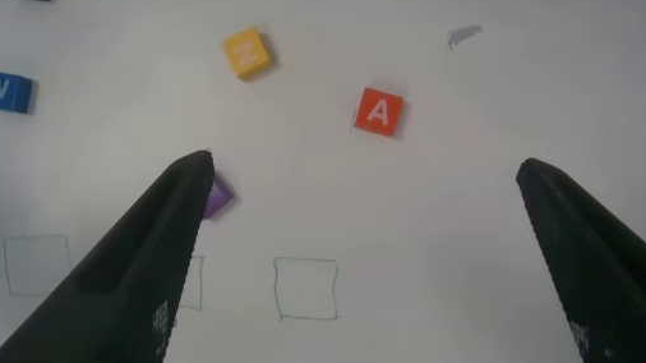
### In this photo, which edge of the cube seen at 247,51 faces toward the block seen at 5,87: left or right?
left

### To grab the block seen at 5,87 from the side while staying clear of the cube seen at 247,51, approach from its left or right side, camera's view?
left

